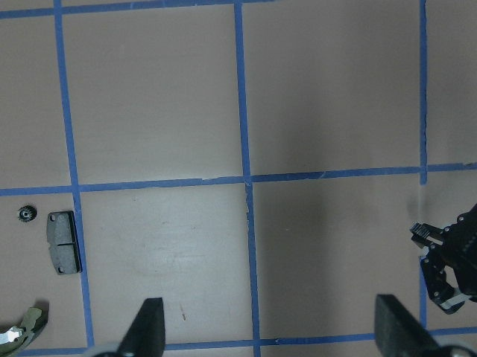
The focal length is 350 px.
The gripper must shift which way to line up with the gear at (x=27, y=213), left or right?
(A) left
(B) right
(A)
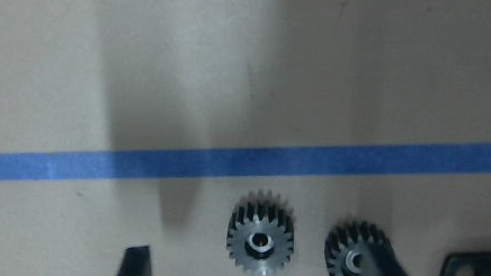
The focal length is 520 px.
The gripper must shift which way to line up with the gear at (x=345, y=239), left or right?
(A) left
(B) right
(B)
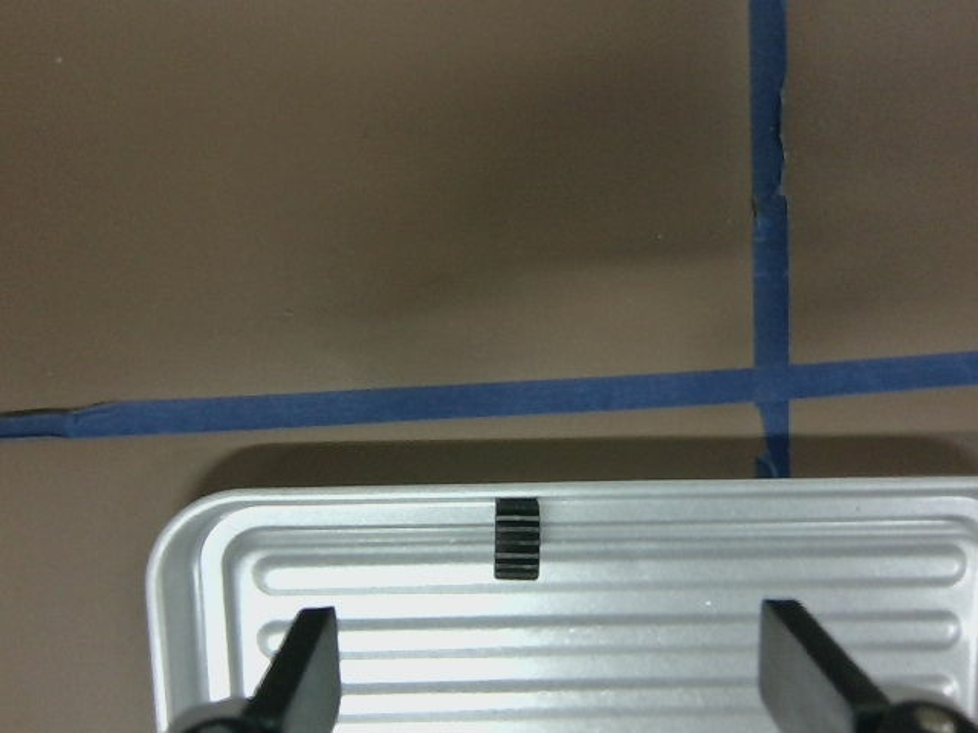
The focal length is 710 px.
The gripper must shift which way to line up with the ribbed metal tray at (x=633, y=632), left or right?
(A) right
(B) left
(A)
